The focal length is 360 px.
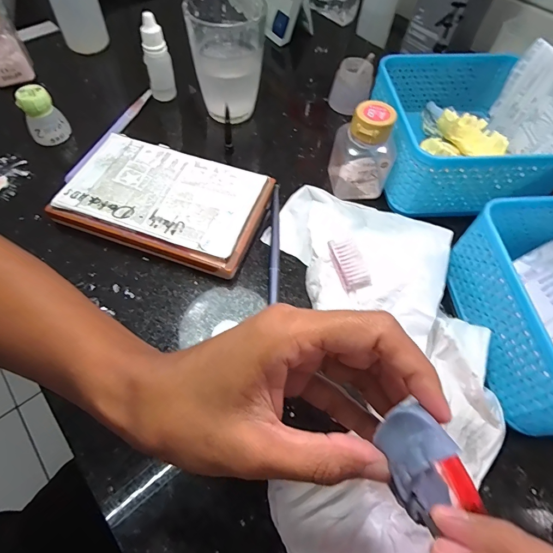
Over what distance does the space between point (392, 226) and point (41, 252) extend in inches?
10.65

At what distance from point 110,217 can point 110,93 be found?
0.794 ft

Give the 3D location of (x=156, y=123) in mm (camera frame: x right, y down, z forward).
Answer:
(-127, -161, 371)

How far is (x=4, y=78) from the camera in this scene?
35.7 cm

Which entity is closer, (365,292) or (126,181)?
(365,292)

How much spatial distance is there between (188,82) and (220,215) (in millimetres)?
188

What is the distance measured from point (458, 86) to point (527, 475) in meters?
0.32

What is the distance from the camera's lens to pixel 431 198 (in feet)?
0.94

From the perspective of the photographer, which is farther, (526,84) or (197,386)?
(526,84)

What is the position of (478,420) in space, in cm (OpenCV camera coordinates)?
(11.8, 8.5, 22.3)

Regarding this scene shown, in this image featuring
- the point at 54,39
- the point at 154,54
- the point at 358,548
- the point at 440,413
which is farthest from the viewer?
the point at 54,39

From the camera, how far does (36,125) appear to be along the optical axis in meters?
0.31

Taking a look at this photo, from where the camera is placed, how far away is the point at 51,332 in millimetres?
183

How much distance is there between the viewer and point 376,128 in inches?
10.14

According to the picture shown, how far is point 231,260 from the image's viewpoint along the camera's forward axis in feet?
0.84

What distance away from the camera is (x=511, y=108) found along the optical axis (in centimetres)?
31.2

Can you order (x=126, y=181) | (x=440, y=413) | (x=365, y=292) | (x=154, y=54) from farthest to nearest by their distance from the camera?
1. (x=154, y=54)
2. (x=126, y=181)
3. (x=365, y=292)
4. (x=440, y=413)

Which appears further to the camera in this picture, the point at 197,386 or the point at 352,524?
the point at 352,524

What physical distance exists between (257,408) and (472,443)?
0.470 feet

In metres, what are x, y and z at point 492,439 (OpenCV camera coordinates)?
(0.122, 0.092, 0.214)

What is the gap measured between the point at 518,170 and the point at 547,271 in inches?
2.94

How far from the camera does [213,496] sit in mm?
197

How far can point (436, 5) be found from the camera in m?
0.37
